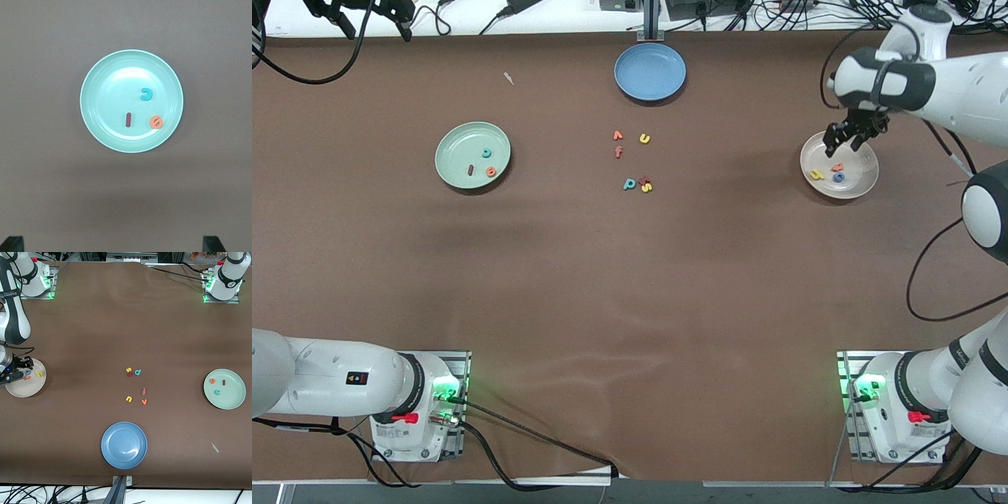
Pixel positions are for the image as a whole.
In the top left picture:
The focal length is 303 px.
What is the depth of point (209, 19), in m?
0.58
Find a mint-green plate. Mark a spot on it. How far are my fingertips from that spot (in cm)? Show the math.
Where the fingertips would meet: pixel (114, 242), depth ≈ 16.4 cm
Mint-green plate: pixel (108, 117), depth ≈ 59.9 cm
Forward = object depth − fingertip depth = 59.9 − 16.4 = 43.5 cm
Right of the fingertips ≈ -4.0 cm
Down from the fingertips ≈ -8.4 cm
Distance = √(forward² + right² + down²) = √(43.5² + (-4.0)² + (-8.4)²) = 44.5 cm
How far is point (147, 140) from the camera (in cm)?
59.5
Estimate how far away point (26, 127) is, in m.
0.61
